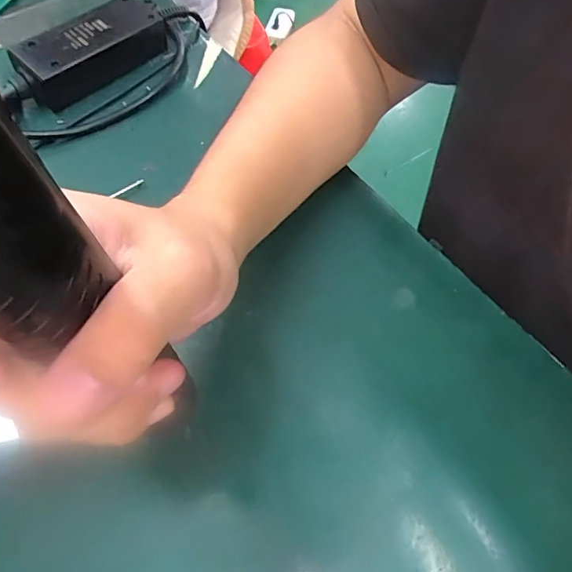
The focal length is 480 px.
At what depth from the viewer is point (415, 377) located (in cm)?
27.7

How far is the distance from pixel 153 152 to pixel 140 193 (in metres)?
0.037

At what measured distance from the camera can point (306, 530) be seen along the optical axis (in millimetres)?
245

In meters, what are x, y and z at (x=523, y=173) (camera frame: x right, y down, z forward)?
(0.148, -0.071, 0.298)

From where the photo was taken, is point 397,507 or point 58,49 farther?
point 58,49

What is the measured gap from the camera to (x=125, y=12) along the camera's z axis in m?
0.376

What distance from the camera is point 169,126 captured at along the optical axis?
0.366 m

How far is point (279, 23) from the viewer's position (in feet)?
5.001

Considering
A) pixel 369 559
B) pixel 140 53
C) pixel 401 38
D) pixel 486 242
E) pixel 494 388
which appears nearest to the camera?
pixel 369 559

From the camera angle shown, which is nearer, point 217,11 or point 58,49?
point 58,49

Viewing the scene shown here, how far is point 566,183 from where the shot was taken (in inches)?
10.71

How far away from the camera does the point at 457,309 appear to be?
294 millimetres

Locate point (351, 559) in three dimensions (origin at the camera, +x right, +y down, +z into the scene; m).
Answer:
(0.031, 0.131, 0.240)

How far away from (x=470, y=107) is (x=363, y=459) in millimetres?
228

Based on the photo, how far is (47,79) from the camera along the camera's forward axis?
0.347 metres

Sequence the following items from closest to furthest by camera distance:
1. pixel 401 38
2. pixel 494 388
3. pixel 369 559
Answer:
1. pixel 369 559
2. pixel 494 388
3. pixel 401 38

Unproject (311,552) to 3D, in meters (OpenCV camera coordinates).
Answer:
(0.012, 0.129, 0.241)

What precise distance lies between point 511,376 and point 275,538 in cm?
15.6

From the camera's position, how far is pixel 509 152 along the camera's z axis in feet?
0.985

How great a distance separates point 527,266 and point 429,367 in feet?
0.336

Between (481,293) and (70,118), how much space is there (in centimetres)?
32.6

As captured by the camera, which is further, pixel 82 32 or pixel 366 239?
pixel 82 32

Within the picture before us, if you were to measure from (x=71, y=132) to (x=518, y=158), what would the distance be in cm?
31.4
